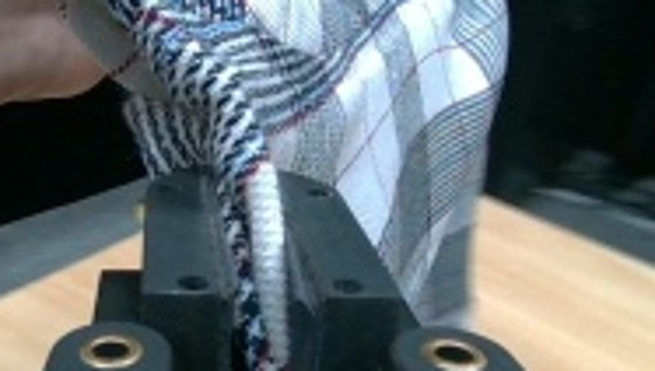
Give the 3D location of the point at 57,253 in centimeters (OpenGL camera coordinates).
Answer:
(-60.5, -15.5, -163.9)

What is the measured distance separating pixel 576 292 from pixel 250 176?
1.641 feet

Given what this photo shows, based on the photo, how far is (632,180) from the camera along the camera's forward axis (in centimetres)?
224.6

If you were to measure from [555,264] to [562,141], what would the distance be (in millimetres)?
1621

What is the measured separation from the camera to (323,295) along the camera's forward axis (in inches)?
3.05

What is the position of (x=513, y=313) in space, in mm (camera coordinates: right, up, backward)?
(116, -83, -529)

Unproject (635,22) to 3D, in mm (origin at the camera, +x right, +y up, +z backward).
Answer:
(759, 414, -2120)

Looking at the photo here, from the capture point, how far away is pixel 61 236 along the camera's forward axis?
1.701 m

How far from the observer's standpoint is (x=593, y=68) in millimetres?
2082

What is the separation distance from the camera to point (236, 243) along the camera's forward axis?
0.094 meters

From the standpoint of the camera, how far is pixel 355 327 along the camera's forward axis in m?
0.078

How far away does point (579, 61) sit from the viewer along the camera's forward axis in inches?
77.88

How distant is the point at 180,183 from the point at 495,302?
45.4cm

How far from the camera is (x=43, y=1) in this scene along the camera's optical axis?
0.194 m

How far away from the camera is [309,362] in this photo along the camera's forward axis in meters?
0.080

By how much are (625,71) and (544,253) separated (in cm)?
170.9
